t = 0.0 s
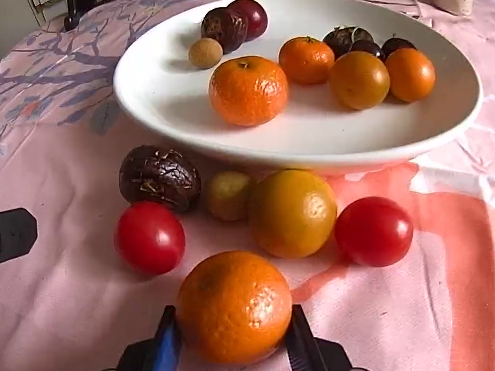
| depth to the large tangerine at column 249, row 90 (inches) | 6 |
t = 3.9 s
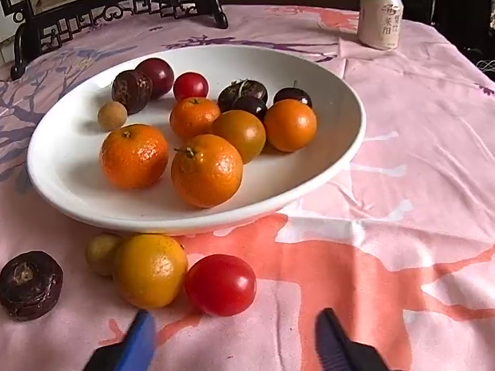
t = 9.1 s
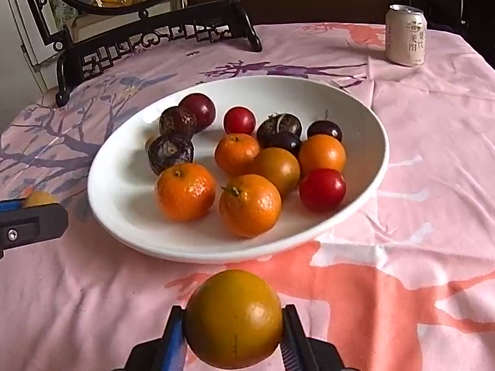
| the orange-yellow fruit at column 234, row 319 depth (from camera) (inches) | 4 |
